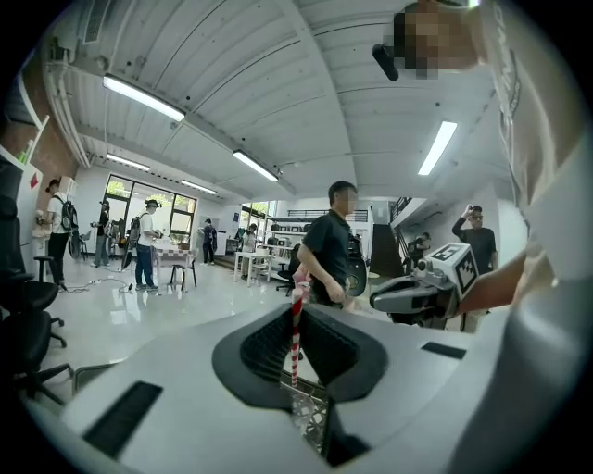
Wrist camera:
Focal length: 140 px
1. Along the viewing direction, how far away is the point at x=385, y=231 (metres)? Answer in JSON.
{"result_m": 7.16}
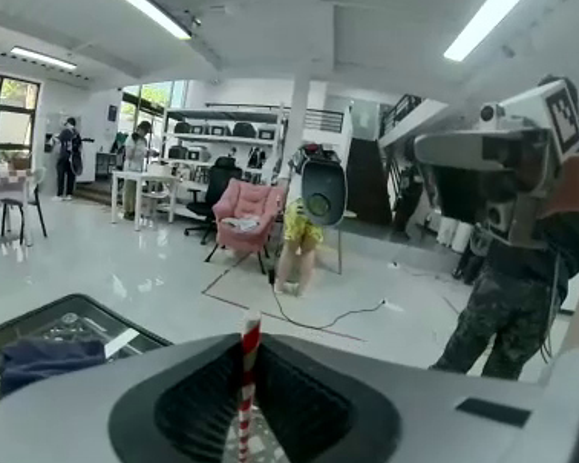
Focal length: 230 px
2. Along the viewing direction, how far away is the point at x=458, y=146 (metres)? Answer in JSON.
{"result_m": 0.17}
